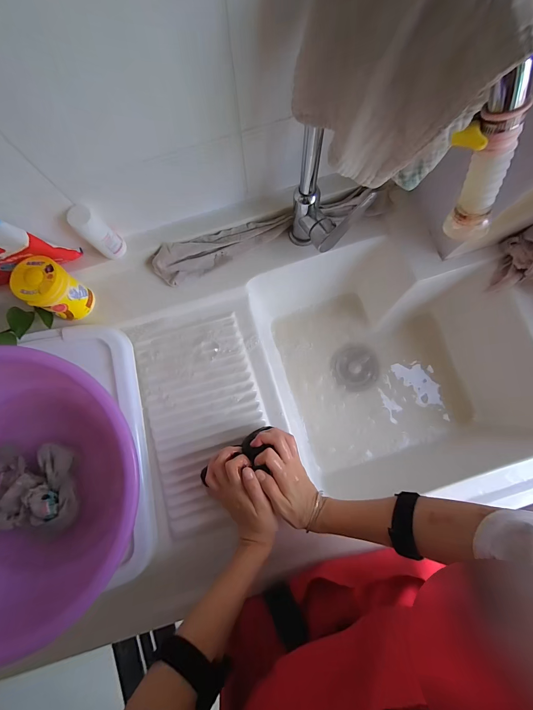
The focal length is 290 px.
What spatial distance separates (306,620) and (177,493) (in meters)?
0.244

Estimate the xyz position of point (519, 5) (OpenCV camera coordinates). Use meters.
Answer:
(0.147, -0.203, 0.168)

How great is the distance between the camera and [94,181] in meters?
0.420

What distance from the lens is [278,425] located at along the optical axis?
0.480 metres

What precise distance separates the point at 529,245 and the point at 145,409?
0.697m

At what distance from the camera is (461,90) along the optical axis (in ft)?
0.697

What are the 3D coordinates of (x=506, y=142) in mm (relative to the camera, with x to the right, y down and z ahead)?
(187, -166, 226)

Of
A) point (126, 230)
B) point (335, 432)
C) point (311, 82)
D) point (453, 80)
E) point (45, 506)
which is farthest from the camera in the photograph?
point (335, 432)

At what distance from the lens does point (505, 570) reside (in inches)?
9.11

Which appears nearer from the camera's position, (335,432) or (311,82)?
(311,82)

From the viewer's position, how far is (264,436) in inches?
16.22

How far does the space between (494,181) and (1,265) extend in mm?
634

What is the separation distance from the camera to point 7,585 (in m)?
0.424

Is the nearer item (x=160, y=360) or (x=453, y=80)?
(x=453, y=80)

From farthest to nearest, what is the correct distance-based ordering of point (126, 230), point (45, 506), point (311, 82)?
point (126, 230), point (45, 506), point (311, 82)

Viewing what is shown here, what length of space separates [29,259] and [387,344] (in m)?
0.686

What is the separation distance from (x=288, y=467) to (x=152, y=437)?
0.778ft

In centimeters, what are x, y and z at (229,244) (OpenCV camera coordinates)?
(-6.7, -19.8, 51.8)

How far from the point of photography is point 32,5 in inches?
11.58

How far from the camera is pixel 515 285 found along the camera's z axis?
1.645 feet

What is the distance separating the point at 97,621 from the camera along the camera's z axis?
0.502m

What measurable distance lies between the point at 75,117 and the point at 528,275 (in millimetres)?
716

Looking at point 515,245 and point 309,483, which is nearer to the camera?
point 309,483
